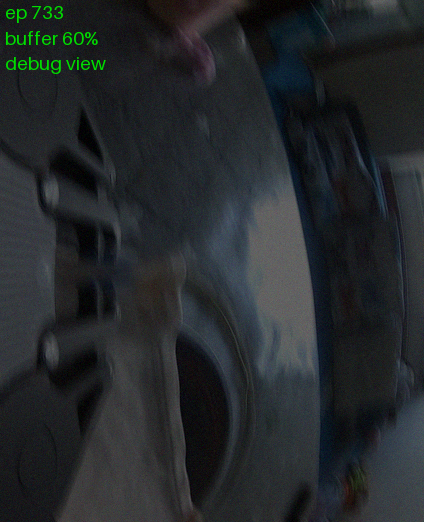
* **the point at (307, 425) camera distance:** 36.3 cm
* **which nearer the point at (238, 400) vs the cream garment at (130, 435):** The cream garment at (130, 435)
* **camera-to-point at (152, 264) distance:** 16.5 cm
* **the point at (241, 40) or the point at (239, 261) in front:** The point at (239, 261)
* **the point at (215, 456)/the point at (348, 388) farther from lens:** The point at (348, 388)
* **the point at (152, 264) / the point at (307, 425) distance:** 37.6 cm
